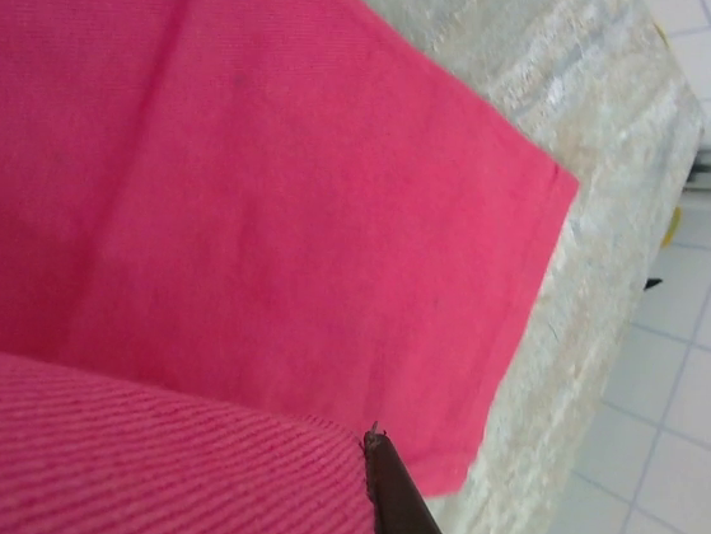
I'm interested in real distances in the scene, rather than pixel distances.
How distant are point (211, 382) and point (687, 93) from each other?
39.7 centimetres

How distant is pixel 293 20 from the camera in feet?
0.616

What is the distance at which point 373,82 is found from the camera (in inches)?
8.40

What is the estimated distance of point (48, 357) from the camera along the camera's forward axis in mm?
161

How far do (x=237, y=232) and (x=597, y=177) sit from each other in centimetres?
24.9

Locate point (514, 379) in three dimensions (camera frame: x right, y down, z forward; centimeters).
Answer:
(10.2, 7.2, 31.9)

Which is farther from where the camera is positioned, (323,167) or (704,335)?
(704,335)

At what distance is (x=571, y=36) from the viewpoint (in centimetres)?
28.5

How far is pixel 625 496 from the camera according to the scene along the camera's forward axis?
0.417m

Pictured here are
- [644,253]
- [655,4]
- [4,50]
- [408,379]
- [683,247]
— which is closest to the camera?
[4,50]

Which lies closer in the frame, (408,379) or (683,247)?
(408,379)

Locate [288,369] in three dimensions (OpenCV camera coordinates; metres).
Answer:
(-0.029, 0.045, 0.217)

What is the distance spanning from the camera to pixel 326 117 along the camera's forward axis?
203 mm

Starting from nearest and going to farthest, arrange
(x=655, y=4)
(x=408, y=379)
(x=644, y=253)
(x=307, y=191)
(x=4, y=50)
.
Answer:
1. (x=4, y=50)
2. (x=307, y=191)
3. (x=408, y=379)
4. (x=655, y=4)
5. (x=644, y=253)

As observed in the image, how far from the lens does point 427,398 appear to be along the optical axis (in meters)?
0.271

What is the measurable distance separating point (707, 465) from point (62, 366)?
45.0 centimetres

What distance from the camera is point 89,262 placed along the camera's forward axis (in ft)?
0.535

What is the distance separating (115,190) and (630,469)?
17.80 inches

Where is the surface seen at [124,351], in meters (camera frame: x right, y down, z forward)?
(-0.082, 0.030, 0.175)

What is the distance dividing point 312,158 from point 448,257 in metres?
0.095

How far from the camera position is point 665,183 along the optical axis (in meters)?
0.385

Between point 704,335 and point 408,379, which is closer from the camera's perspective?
point 408,379

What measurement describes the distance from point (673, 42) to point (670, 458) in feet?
1.044
